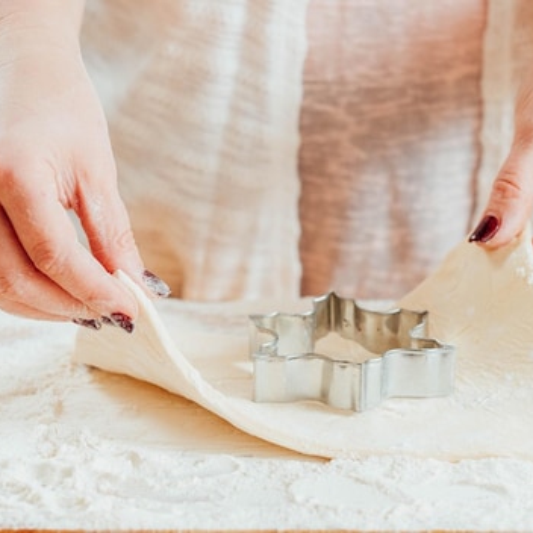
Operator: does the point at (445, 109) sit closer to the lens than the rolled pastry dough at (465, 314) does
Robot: no
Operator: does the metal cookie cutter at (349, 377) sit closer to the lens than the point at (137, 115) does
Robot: yes
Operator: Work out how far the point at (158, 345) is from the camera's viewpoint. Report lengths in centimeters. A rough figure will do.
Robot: around 79 centimeters
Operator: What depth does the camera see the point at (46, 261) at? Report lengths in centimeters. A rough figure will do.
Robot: around 74 centimeters
